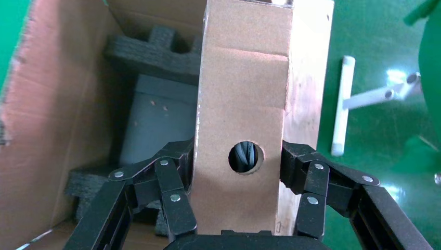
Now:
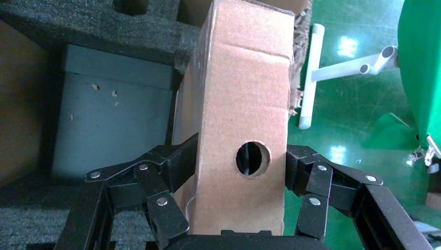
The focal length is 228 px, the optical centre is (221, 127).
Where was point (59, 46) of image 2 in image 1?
[133, 75]
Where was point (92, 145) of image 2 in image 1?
[147, 144]
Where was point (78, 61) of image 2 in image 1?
[144, 84]
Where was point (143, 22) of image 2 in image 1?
[188, 57]
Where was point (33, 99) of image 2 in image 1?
[113, 110]
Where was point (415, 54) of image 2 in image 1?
[436, 80]
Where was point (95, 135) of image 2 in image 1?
[150, 137]
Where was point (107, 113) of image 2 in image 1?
[159, 122]
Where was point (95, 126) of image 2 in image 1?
[151, 131]
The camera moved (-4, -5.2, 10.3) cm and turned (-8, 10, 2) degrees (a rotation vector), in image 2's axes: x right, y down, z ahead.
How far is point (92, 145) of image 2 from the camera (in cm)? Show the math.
In image 1: (147, 144)
Lens distortion: small
With the camera's turn undone = (147, 144) rotated by (8, -10, -2) degrees = (100, 116)
Disparity in y = 116 − 145 = -29 px
Pixels from centre = 116 − 127 = -11 px
Depth = (focal length × move down − pixels from centre × move ahead) ÷ disparity = (228 × (-5.2) − (-11) × 10.3) ÷ (-29) = (-1185.6 − (-113.3)) ÷ (-29) = -1072.3 ÷ (-29) = 37.0 cm
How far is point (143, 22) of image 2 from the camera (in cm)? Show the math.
In image 1: (188, 57)
Lens distortion: small
With the camera's turn undone = (188, 57) rotated by (8, -10, -2) degrees = (139, 18)
Disparity in x = 139 − 143 = -4 px, too small to triangulate
Depth by eye ≈ 29.1 cm
